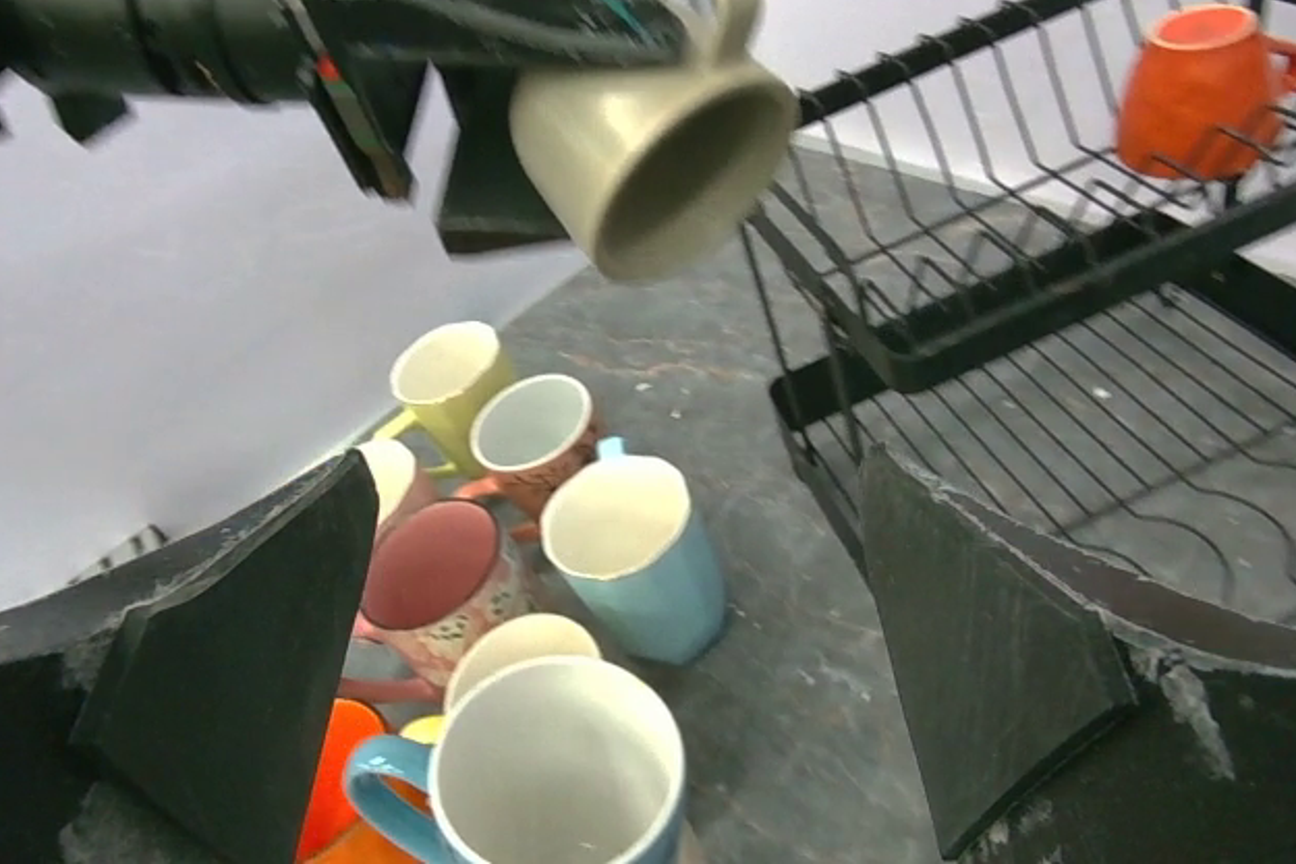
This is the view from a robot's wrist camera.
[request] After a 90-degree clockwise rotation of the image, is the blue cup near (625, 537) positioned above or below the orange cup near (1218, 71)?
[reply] Above.
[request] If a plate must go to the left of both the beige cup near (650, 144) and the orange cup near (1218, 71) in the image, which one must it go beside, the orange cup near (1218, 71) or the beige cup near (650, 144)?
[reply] The beige cup.
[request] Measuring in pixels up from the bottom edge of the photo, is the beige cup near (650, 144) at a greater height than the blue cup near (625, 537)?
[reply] Yes.
